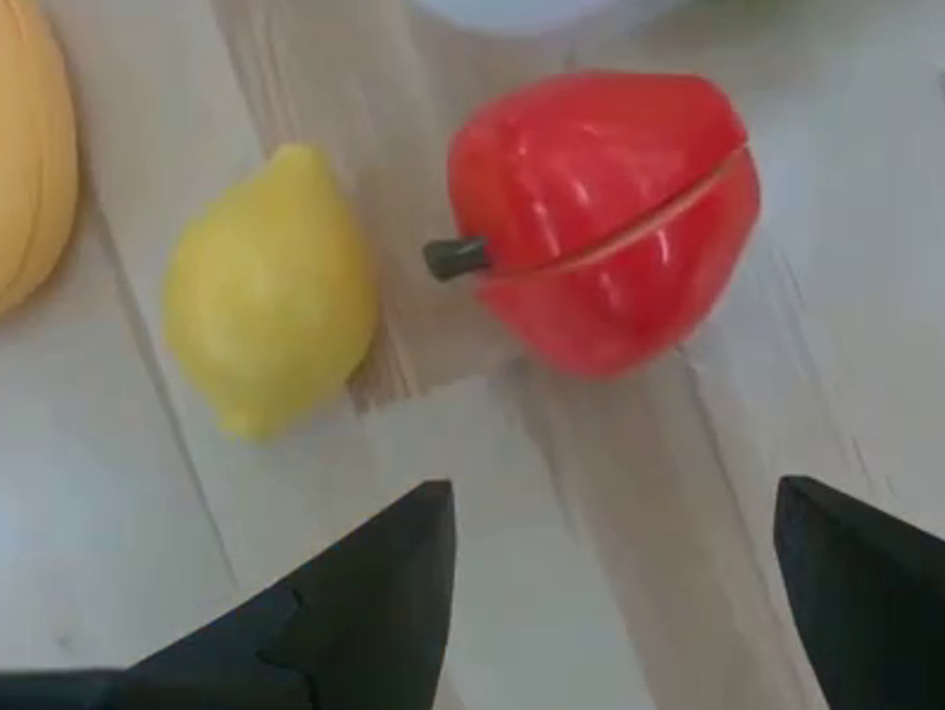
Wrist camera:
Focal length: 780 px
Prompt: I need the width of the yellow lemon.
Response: It measures about 4.5 cm.

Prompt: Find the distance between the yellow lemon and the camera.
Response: It's roughly 15.0 cm from the lens.

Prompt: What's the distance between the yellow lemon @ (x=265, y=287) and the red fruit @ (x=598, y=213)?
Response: About 6.6 cm.

